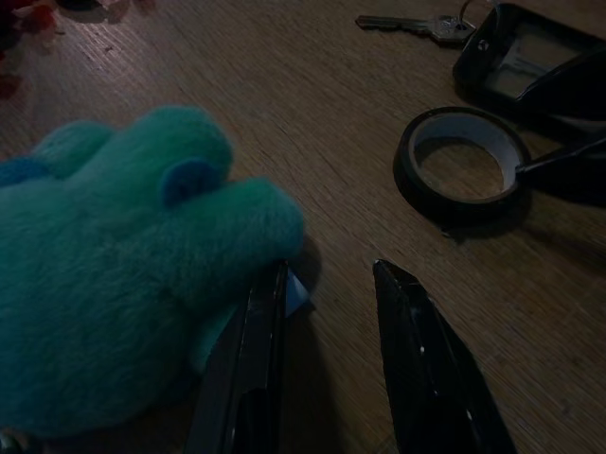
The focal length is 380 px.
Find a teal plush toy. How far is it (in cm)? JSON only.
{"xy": [123, 256], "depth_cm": 8.6}
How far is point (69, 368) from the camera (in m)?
0.080
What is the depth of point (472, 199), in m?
0.141
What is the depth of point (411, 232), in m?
0.136
